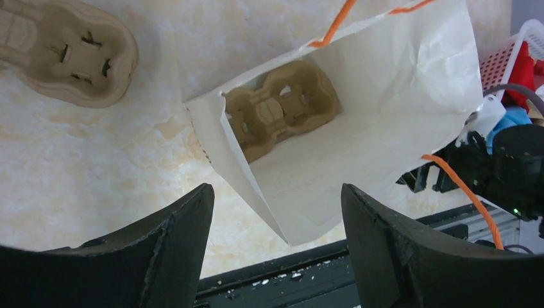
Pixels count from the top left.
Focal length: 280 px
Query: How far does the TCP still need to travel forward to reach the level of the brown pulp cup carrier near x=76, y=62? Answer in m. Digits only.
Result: 0.211
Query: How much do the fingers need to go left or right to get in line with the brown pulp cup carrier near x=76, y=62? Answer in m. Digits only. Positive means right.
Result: -0.238
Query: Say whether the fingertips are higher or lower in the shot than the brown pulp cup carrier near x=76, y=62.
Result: lower
